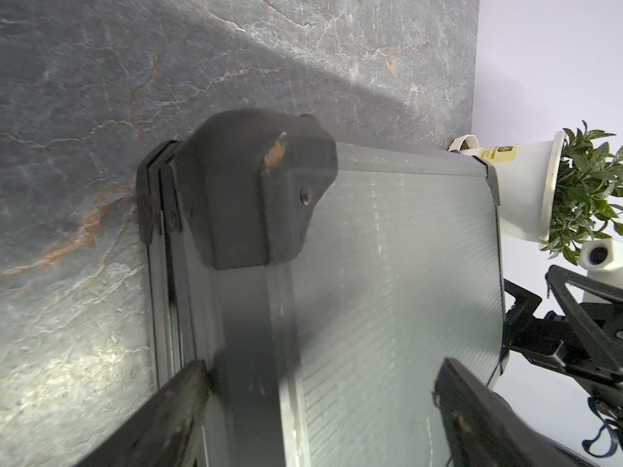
1. How far do the arm's fingertips sit from the potted plant located at (587,190)?
(a) 420 millimetres (b) 238 millimetres
a
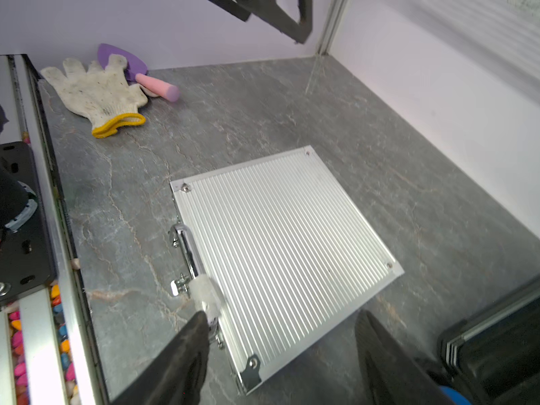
2. How far do the arm's fingertips sit from the pink handle?
(a) 2068 millimetres (b) 953 millimetres (c) 439 millimetres
c
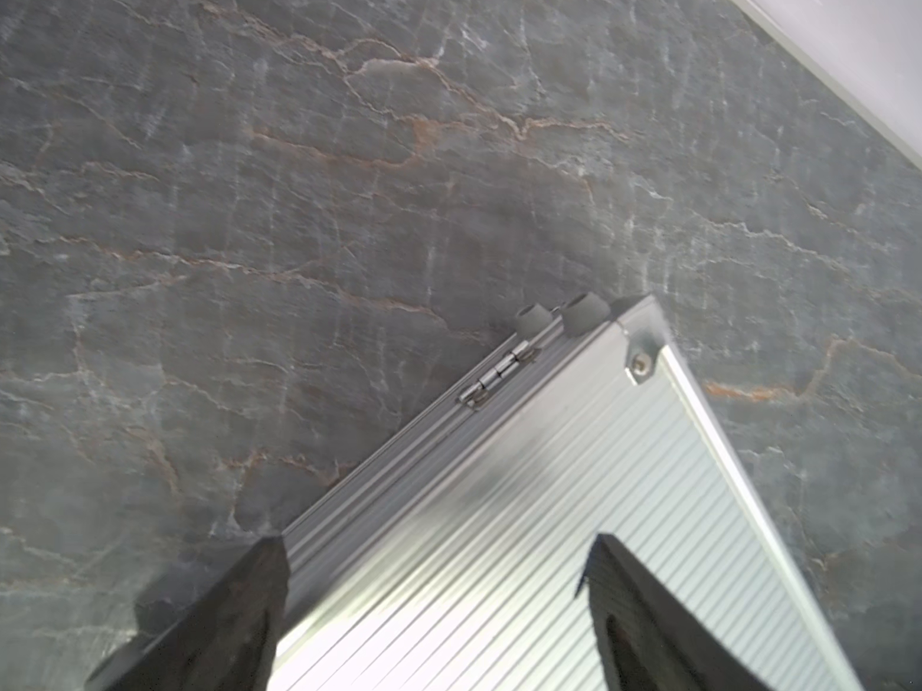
3. How far do the arm's fingertips sit from the lid located at (530,539)?
(a) 39 millimetres (b) 107 millimetres (c) 64 millimetres
a
